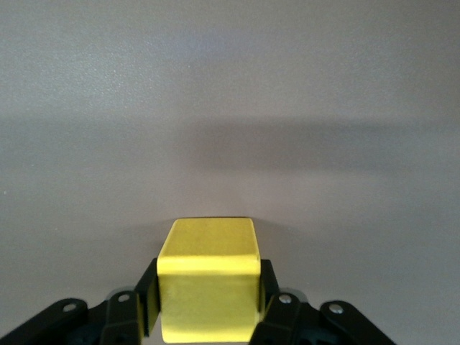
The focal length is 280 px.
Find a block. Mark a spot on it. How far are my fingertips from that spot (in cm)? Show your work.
Where the fingertips would meet: at (213, 274), depth: about 16.4 cm
Block: at (208, 288), depth: about 13.4 cm
Ahead = object depth - fingertip depth = 13.4 - 16.4 = -3.0 cm
Right of the fingertips: about 0.0 cm
Down from the fingertips: about -0.4 cm
Total distance = sqrt(ahead^2 + right^2 + down^2) = sqrt((-3.0)^2 + 0.0^2 + (-0.4)^2) = 3.0 cm
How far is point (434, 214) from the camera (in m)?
0.18
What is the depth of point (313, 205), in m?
0.18
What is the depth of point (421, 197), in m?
0.18
